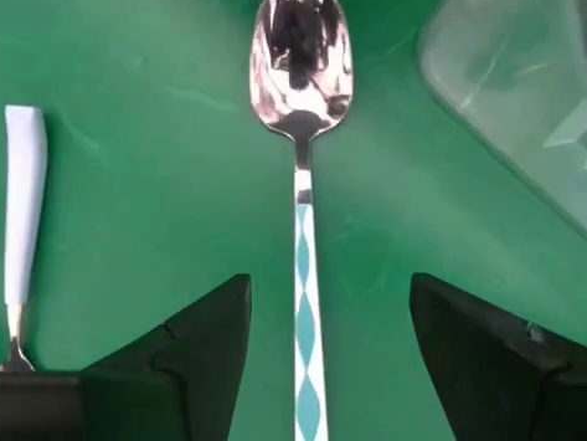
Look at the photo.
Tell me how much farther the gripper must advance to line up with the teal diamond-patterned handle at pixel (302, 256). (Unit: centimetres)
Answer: 5.3 centimetres
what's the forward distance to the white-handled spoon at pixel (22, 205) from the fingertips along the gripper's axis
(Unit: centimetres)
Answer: 6.9 centimetres
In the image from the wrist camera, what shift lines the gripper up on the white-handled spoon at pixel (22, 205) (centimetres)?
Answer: 12.7 centimetres to the left and 0.0 centimetres up
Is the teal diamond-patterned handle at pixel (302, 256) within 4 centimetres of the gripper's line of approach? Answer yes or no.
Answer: yes
